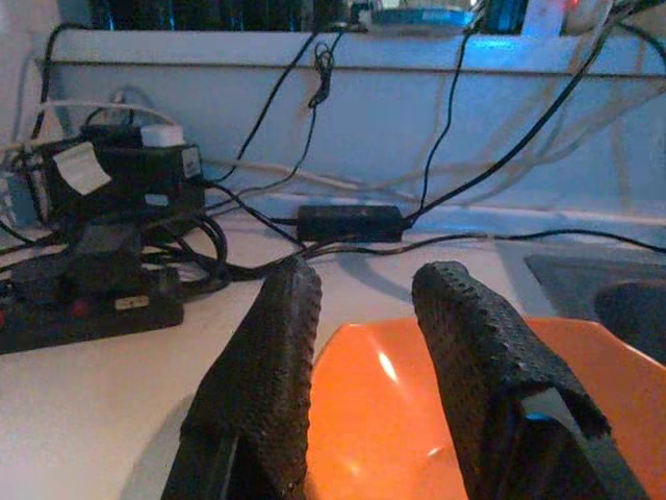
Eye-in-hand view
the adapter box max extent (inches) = 5.6
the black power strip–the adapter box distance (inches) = 11.3
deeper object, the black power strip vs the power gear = power gear
